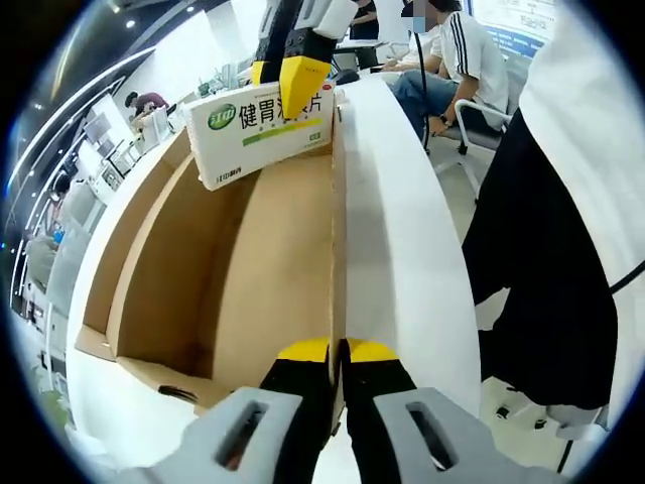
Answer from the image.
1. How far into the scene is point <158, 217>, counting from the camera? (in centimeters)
13.6 cm
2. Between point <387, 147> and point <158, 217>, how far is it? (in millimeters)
287 mm
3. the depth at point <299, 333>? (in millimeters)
161 mm
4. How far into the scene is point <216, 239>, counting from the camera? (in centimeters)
21.9 cm
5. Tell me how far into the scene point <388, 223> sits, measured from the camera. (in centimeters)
20.7 cm
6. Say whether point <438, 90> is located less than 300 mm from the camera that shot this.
no
